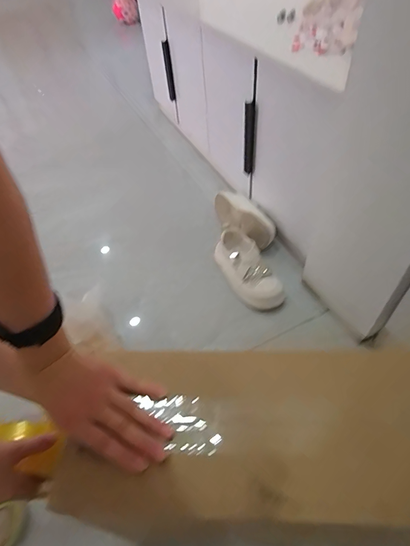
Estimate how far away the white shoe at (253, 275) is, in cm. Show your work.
Edges: (223, 230), (275, 308)
Actual size across the view ≈ 24.8 cm
Apparent size = sqrt((275 - 223)^2 + (308 - 230)^2) = 94 px
Focal length ≈ 340 px
Depth = focal length * actual size / apparent size = 340 * 24.8 / 94 = 89.7 cm
